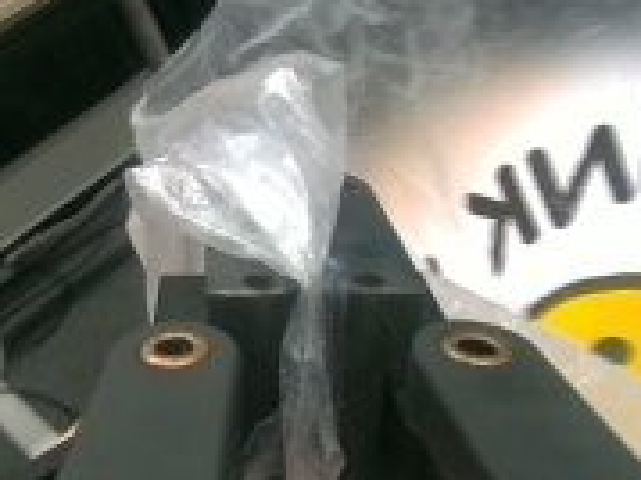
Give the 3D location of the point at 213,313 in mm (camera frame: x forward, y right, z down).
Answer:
(90, -13, 9)

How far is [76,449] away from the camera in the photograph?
0.062m

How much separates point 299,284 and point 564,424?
3.7 centimetres

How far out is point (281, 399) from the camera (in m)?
0.094

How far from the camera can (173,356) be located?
0.081 metres

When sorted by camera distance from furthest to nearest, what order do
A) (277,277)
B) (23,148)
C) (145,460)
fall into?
(23,148), (277,277), (145,460)

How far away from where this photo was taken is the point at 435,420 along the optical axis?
0.074 meters

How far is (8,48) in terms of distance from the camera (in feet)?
3.482

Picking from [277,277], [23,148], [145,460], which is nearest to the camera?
[145,460]

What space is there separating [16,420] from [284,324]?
1.537 m

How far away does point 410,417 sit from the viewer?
3.23 inches

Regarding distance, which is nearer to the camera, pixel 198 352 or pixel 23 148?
pixel 198 352

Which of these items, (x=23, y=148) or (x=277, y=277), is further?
(x=23, y=148)

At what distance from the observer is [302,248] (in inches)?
3.98

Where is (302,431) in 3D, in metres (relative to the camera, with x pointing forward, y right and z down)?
(0.093, -0.002, 0.023)

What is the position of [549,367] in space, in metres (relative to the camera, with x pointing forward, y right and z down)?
(0.080, 0.023, 0.013)

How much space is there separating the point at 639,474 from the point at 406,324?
33 millimetres

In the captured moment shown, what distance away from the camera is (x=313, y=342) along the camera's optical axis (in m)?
0.094

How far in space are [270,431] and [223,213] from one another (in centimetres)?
3.1

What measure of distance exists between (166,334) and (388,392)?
0.092 ft

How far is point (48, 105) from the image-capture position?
1.637 meters

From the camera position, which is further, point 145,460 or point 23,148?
point 23,148

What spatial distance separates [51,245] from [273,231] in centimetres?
184.8
